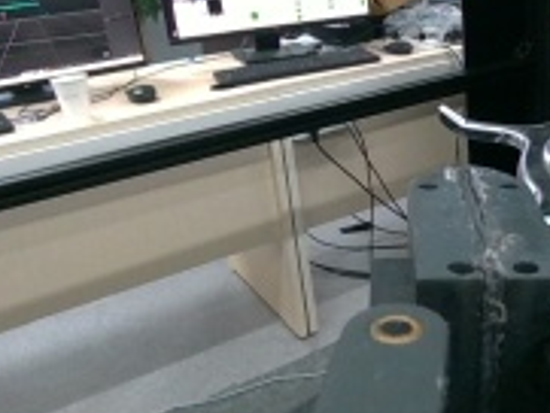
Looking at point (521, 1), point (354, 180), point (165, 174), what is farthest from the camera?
point (354, 180)

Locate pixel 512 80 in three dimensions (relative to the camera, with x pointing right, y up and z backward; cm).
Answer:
(49.4, 26.4, -131.0)

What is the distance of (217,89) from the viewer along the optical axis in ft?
5.137

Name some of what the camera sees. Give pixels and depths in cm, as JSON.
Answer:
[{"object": "wooden desk", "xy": [71, 156], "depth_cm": 105.1}]

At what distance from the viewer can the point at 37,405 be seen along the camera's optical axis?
5.769 ft

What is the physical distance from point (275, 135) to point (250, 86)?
18.55 inches

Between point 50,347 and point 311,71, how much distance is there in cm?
106.7

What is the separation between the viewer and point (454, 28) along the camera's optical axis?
5.852 feet

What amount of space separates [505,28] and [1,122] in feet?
3.468

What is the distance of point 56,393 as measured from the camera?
1.796 meters

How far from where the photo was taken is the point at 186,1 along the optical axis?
1.710 m

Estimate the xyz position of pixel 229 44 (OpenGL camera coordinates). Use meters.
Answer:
(-0.113, 0.433, -1.796)

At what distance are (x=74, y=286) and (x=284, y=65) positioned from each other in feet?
2.282

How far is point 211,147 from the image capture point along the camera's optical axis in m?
1.071

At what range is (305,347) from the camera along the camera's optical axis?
1788mm

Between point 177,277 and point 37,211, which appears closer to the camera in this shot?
point 37,211

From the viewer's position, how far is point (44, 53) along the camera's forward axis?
166.8cm

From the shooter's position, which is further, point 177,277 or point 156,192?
point 177,277
